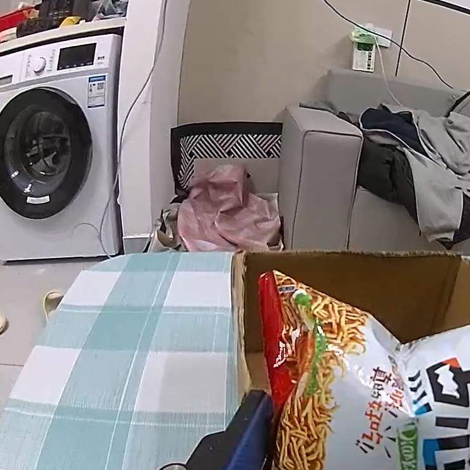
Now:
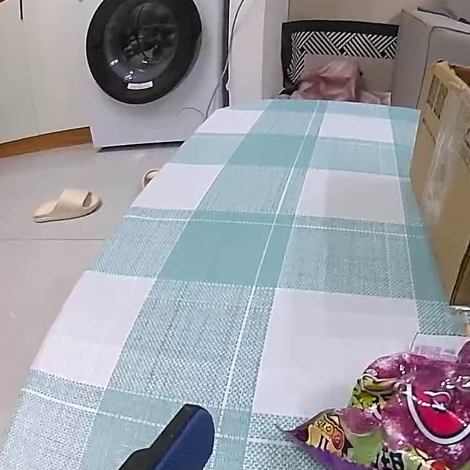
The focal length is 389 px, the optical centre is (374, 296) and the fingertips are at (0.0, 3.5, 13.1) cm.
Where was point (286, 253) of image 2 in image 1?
[125, 453]
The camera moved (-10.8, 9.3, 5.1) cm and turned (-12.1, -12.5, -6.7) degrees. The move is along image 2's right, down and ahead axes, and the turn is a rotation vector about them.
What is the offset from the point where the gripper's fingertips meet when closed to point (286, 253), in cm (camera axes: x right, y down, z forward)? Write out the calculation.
In image 1: (125, 453)
Lens distortion: too large to triangulate
Depth by eye ≈ 31.6 cm
Right of the camera ≈ -7.3 cm
Down from the camera ≈ -3.6 cm
Offset = (right, down, depth) - fingertips = (-7.3, -3.6, 31.6) - (0.0, 3.5, 13.1) = (-7.3, -7.1, 18.5) cm
If I closed now, would that point be between the fingertips? no
